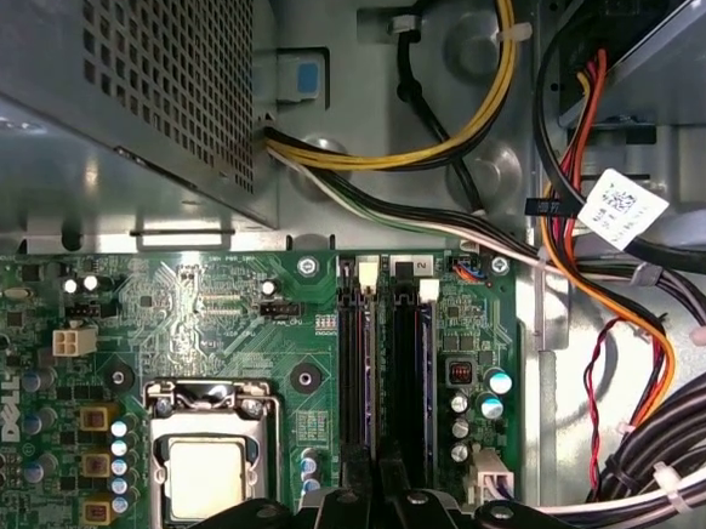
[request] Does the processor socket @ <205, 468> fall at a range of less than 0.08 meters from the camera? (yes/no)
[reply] No
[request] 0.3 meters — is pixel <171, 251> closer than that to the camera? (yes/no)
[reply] Yes
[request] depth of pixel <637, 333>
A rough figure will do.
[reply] It's 0.20 meters away.
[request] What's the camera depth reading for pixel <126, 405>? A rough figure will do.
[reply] About 0.19 meters from the camera.
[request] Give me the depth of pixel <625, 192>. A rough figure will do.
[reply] It's 0.10 meters away.
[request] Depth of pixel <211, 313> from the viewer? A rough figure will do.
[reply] Around 0.19 meters.
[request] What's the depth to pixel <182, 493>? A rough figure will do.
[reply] 0.18 meters or so.
